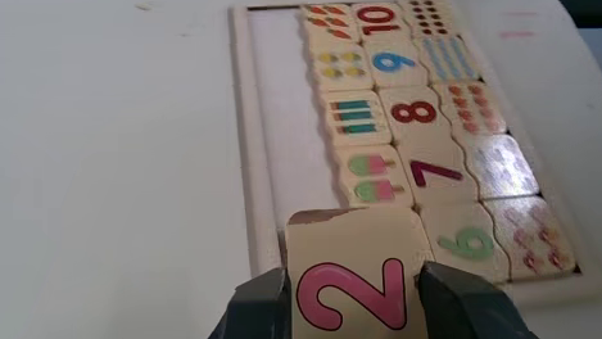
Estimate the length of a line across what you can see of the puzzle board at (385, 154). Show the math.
Real size: about 13.3 cm
Edges: (245, 165), (529, 143)
Size in pixels = sqrt((529 - 245)^2 + (165 - 143)^2) = 285 px
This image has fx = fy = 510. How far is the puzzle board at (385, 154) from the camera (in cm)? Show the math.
Distance from the camera = focal length * real size / size in pixels = 510 * 13.3 / 285 = 23.8 cm
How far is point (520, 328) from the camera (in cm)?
7.1
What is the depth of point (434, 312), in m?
0.091
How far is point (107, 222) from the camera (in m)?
0.204
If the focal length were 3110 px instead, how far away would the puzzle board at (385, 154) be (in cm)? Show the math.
Distance from the camera = focal length * real size / size in pixels = 3110 * 13.3 / 285 = 145.1 cm
